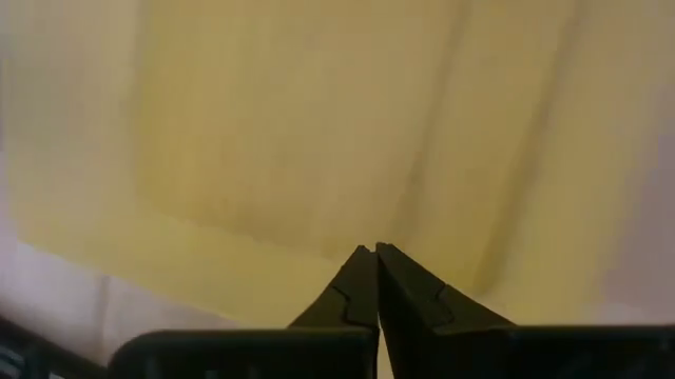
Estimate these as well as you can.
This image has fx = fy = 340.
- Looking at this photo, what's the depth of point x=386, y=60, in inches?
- 6.6in
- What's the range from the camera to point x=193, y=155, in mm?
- 207mm
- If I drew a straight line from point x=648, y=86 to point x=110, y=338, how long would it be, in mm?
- 356mm
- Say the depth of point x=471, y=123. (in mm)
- 163mm
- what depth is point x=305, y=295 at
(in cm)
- 19.5cm
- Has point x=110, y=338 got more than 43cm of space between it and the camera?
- no
